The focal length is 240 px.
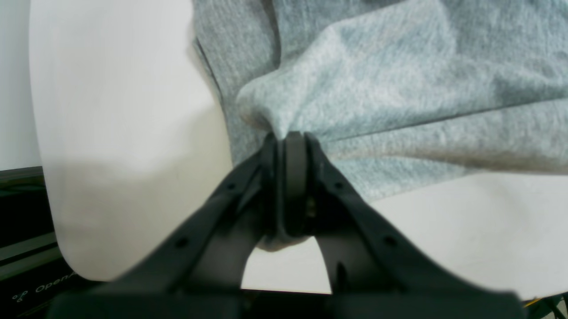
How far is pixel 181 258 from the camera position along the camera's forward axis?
5.7 cm

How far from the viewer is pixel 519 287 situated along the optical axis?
0.161 meters

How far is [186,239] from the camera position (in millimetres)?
63

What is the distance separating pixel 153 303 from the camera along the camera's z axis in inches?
1.62

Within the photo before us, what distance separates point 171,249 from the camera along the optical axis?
2.33 inches

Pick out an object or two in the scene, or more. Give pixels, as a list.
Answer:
- T-shirt (398,80)
